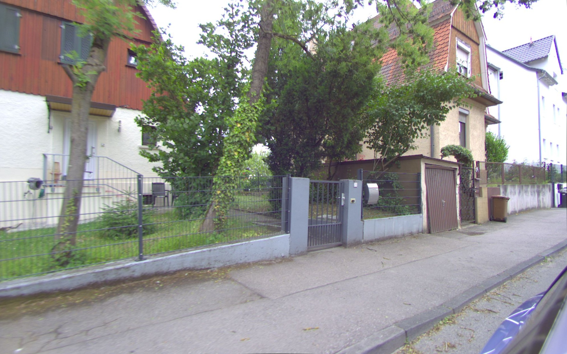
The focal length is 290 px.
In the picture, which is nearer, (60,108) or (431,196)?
(431,196)

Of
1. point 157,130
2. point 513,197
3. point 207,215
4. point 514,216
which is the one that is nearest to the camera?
point 207,215

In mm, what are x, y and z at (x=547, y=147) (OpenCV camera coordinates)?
(18936, -1813, 20692)

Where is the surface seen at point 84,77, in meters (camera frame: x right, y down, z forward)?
(-2.51, -1.20, 3.77)

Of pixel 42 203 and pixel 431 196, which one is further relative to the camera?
pixel 42 203

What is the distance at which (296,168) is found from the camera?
8.42 m

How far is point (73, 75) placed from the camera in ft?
12.4

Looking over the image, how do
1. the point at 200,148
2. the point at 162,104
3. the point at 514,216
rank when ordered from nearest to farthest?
the point at 200,148, the point at 162,104, the point at 514,216

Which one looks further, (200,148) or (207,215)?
(200,148)

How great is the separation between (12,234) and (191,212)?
3.52 meters

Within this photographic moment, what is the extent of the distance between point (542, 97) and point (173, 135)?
24309 mm

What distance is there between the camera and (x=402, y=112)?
8640 mm

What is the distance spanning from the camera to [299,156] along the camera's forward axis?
823cm

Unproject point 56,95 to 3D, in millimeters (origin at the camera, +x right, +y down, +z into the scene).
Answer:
(-6627, -2237, 8699)

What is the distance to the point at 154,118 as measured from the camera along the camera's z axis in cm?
921

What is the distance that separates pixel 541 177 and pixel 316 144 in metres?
13.8

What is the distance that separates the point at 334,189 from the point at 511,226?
716 centimetres

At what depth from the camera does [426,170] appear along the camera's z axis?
8206 millimetres

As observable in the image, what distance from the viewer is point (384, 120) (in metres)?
9.01

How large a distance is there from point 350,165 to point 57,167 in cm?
899

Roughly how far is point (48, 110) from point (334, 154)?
9220 mm

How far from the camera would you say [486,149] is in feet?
48.5

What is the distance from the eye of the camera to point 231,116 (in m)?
5.04
